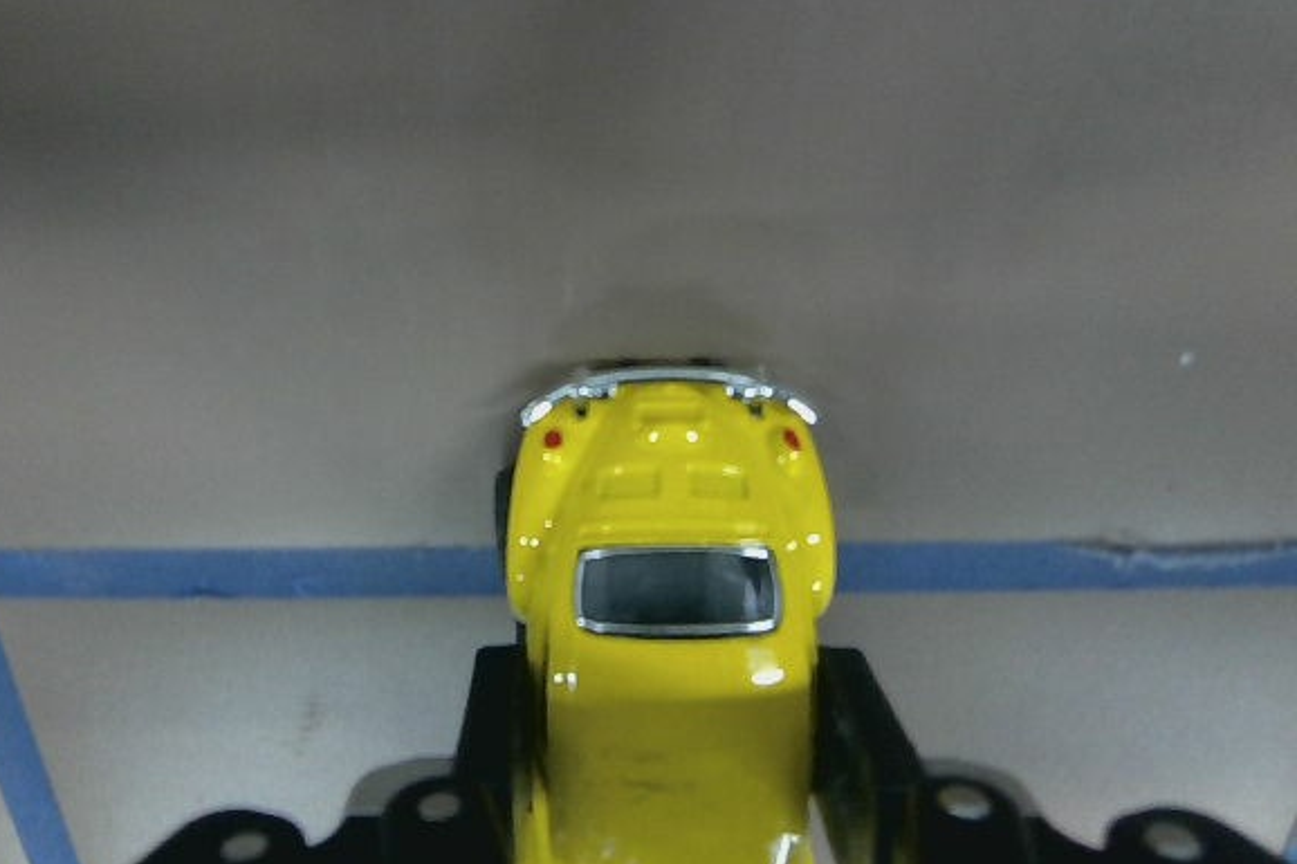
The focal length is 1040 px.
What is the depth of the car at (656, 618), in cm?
14.2
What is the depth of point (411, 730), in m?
0.196
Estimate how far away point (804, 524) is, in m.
0.140
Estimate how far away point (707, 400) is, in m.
0.148
